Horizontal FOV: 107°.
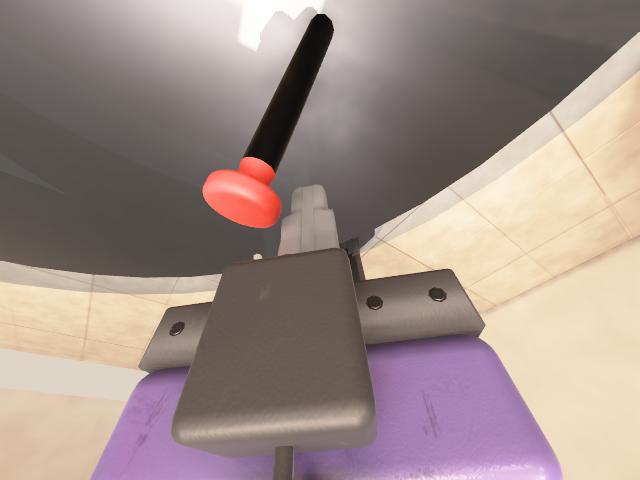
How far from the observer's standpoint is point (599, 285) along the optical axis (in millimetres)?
1530

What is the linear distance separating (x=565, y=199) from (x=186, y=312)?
6.017 feet

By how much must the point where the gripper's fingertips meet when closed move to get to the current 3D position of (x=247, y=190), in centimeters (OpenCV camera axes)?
(-2.4, 0.4, -6.1)

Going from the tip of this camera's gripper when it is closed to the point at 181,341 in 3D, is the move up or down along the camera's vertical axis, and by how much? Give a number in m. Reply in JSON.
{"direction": "down", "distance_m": 0.054}

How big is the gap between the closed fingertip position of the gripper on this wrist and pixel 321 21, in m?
0.122

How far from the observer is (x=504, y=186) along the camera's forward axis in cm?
120.2

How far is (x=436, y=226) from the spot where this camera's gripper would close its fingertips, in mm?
1384

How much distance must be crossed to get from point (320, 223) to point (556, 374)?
2258 millimetres

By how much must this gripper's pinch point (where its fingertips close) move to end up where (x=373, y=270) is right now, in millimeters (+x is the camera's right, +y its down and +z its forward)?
(368, 231, 1443)

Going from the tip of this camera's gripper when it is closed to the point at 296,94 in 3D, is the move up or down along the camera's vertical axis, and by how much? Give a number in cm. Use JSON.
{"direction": "up", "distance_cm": 5.8}

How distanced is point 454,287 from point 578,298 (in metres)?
2.309

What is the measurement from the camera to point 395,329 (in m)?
0.062

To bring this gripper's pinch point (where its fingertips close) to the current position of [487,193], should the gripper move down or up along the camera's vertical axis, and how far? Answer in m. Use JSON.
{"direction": "up", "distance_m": 0.218}

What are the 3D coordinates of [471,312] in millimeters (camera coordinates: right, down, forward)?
(40, 19, 61)

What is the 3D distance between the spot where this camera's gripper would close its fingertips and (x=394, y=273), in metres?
1.584

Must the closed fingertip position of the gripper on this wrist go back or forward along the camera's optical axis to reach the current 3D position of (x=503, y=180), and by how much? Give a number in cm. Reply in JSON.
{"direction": "forward", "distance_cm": 102.2}

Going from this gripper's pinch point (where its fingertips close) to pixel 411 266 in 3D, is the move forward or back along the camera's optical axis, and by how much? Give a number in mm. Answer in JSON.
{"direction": "forward", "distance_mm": 1432}

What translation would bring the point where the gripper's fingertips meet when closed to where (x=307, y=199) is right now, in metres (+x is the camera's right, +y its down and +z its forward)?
(-0.002, 0.001, -0.021)

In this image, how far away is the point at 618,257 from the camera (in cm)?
151.2

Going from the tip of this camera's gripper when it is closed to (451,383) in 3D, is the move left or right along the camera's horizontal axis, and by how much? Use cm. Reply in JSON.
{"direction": "right", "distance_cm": 3.4}
